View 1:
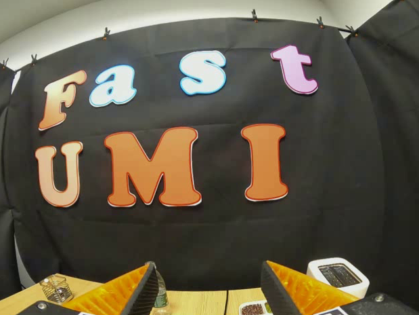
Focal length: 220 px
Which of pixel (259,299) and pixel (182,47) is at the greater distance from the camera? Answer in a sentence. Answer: Of pixel (259,299) and pixel (182,47), the camera is farther from pixel (182,47).
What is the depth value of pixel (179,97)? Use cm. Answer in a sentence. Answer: Seen from the camera, pixel (179,97) lies at a depth of 78.3 centimetres.
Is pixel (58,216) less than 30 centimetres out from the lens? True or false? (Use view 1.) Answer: False.
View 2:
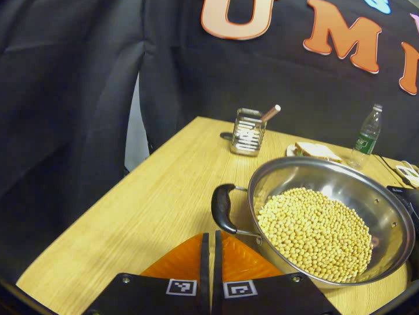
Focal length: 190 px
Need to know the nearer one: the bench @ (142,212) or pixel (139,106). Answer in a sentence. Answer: For the bench @ (142,212) versus pixel (139,106), closer to the camera is the bench @ (142,212).
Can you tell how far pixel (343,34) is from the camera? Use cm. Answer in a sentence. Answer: From the viewpoint of this photo, pixel (343,34) is 41.6 centimetres away.
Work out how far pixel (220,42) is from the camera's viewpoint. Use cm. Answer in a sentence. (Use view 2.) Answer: The range from the camera to pixel (220,42) is 60.5 centimetres.
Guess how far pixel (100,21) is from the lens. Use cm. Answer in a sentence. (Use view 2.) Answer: Pixel (100,21) sits 37.2 centimetres from the camera.
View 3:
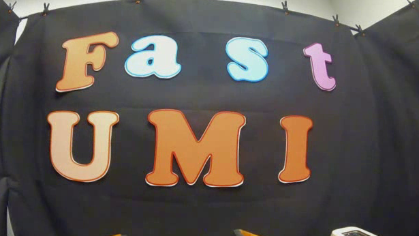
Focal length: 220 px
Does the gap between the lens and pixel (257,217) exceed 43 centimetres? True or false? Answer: True.
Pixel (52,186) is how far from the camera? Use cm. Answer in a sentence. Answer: The estimated depth of pixel (52,186) from the camera is 68.0 centimetres.
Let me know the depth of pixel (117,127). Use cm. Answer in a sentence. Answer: The camera sees pixel (117,127) at a depth of 74.3 centimetres.
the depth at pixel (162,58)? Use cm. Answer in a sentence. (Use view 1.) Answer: From the look of it, pixel (162,58) is 81.4 centimetres from the camera.
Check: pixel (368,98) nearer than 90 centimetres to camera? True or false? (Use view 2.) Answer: True.
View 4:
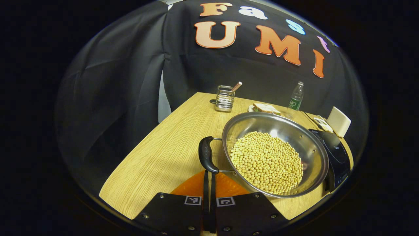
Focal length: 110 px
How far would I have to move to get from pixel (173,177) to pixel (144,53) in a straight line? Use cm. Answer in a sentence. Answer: As the crow flies, pixel (173,177) to pixel (144,53) is 73.3 centimetres.
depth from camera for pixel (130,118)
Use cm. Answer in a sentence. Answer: From the lens, pixel (130,118) is about 49.2 centimetres away.
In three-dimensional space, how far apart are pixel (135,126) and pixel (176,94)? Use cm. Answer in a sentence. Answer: A string stretched from pixel (135,126) to pixel (176,94) would measure 41.9 centimetres.
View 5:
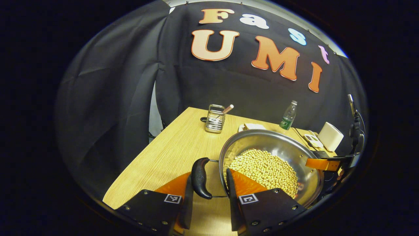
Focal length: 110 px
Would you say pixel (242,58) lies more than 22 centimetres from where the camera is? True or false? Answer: True.
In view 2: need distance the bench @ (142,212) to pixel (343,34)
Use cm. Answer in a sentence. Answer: The distance of the bench @ (142,212) from pixel (343,34) is about 88.6 centimetres.
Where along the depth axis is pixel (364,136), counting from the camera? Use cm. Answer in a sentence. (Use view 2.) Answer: The distance from the camera to pixel (364,136) comes out to 39.9 centimetres.
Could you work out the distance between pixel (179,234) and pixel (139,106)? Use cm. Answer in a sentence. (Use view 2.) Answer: The direct distance between pixel (179,234) and pixel (139,106) works out to 71.1 centimetres.
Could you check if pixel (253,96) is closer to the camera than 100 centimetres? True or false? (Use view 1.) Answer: True.
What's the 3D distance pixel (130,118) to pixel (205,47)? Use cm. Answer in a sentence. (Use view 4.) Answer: distance from pixel (130,118) to pixel (205,47) is roughly 73.0 centimetres
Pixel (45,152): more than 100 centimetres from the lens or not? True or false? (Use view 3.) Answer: False.
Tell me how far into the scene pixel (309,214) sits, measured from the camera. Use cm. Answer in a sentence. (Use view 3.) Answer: From where the picture was taken, pixel (309,214) is about 80.1 centimetres away.
